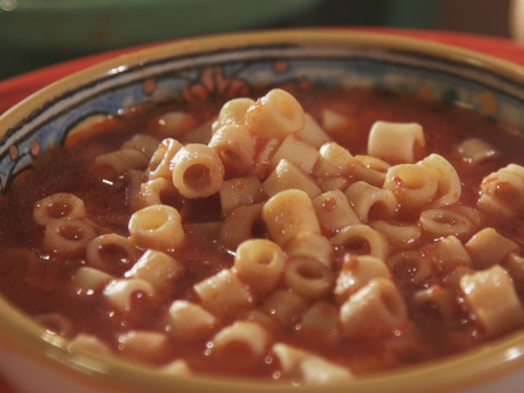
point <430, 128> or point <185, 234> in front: point <185, 234>
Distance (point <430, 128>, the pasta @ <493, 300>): 8.0 centimeters
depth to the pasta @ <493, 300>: 19.8 centimeters
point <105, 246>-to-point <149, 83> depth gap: 5.6 centimeters
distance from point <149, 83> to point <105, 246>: 6.8 centimeters
